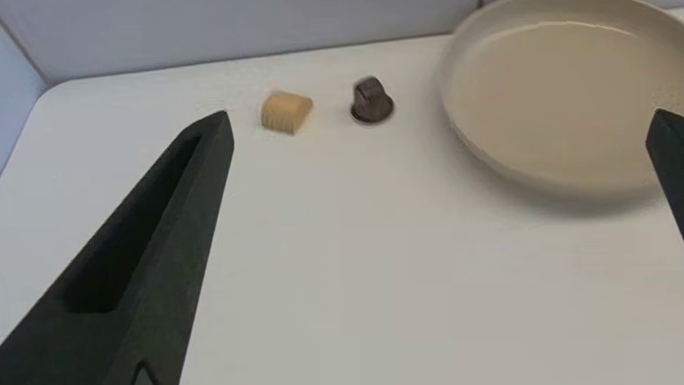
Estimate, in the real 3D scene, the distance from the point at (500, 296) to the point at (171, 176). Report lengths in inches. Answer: 11.6 in
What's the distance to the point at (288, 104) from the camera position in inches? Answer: 18.6 in
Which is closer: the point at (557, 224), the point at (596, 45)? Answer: the point at (557, 224)
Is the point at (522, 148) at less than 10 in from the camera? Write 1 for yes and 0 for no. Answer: 0
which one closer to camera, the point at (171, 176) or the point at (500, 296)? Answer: the point at (171, 176)
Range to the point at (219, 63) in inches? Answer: 21.6 in
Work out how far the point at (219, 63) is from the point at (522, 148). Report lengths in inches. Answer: 11.6 in
